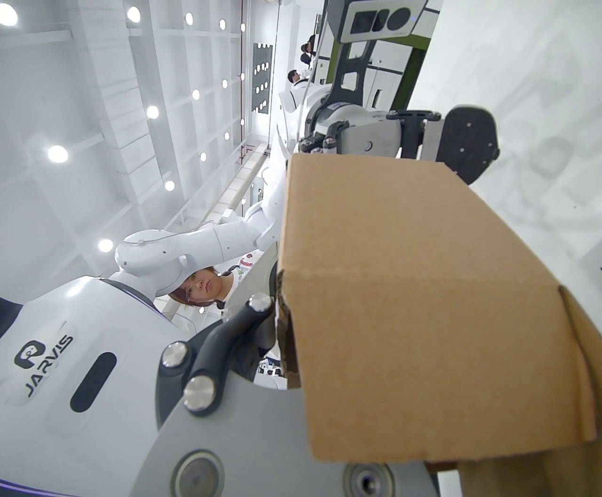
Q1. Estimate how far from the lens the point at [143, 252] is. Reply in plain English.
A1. The point at [143, 252] lies at roughly 43.7 cm from the camera.

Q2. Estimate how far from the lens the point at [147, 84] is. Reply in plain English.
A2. The point at [147, 84] lies at roughly 425.2 cm from the camera.

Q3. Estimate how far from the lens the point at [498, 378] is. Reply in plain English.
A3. The point at [498, 378] lies at roughly 4.8 cm from the camera.

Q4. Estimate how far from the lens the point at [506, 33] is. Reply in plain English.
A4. The point at [506, 33] lies at roughly 19.3 cm from the camera.

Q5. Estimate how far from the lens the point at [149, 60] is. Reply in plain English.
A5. The point at [149, 60] lies at roughly 402.4 cm from the camera.

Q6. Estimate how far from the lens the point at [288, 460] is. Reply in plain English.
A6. The point at [288, 460] lies at roughly 4.4 cm from the camera.

